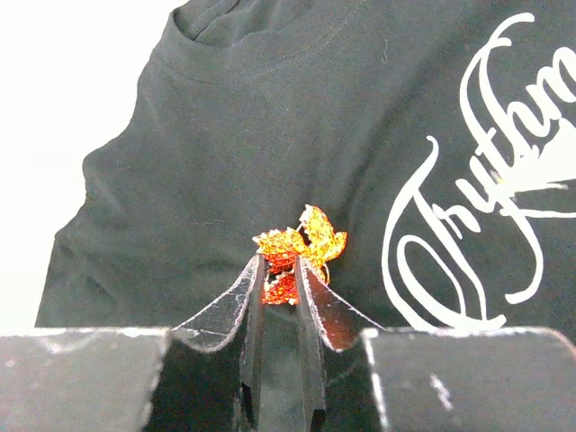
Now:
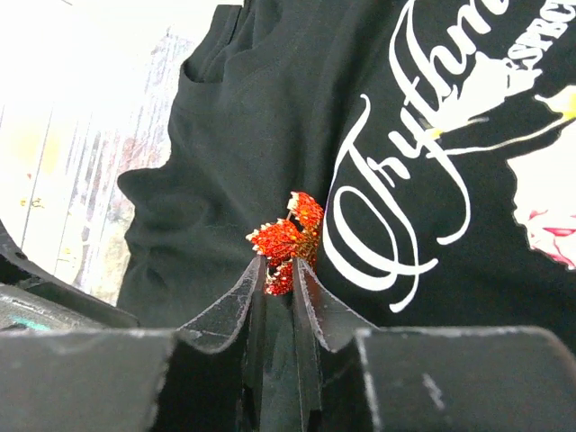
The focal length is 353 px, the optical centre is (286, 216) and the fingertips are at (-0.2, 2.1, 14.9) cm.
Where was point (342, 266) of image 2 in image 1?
[408, 314]
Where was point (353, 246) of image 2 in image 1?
[419, 298]
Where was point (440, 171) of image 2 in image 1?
[514, 230]
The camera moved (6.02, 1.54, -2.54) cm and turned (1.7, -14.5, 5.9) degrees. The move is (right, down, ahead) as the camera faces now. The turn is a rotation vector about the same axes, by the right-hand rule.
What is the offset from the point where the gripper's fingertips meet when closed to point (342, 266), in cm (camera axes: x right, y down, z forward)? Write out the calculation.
Same point in image 1: (408, 314)
Lens distortion: small
With the camera's turn undone = (408, 314) rotated by (-1.7, 14.5, -5.9) degrees = (534, 320)
Disparity in x = 534 - 342 = 192 px
Pixels from centre = 534 - 286 = 248 px
Depth = (focal length * move right - pixels from centre * move ahead) / disparity = (353 * 6.02 - 248 * (-2.54)) / 192 = (2125.06 - (-629.92)) / 192 = 2754.98 / 192 = 14.3 cm
Right of the camera = (x - centre x) * depth / focal length = (342 - 286) * 14.3 / 353 = 2.3 cm
Down from the camera = (y - centre y) * depth / focal length = (266 - 216) * 14.3 / 353 = 2.0 cm
Offset = (right, down, depth) - fingertips = (2.3, 2.0, 14.3) - (-0.2, 2.1, 14.9) = (2.5, -0.1, -0.6) cm
Between the fingers? maybe
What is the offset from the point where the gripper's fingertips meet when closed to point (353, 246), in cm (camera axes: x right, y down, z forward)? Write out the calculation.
Same point in image 1: (419, 298)
Lens distortion: small
With the camera's turn undone = (419, 298) rotated by (-1.7, 14.5, -5.9) degrees = (546, 301)
Disparity in x = 546 - 353 = 193 px
Pixels from centre = 546 - 286 = 260 px
Depth = (focal length * move right - pixels from centre * move ahead) / disparity = (353 * 6.02 - 260 * (-2.54)) / 193 = (2125.06 - (-660.4)) / 193 = 2785.46 / 193 = 14.4 cm
Right of the camera = (x - centre x) * depth / focal length = (353 - 286) * 14.4 / 353 = 2.7 cm
Down from the camera = (y - centre y) * depth / focal length = (246 - 216) * 14.4 / 353 = 1.2 cm
Offset = (right, down, depth) - fingertips = (2.7, 1.2, 14.4) - (-0.2, 2.1, 14.9) = (2.9, -0.9, -0.5) cm
Between the fingers? maybe
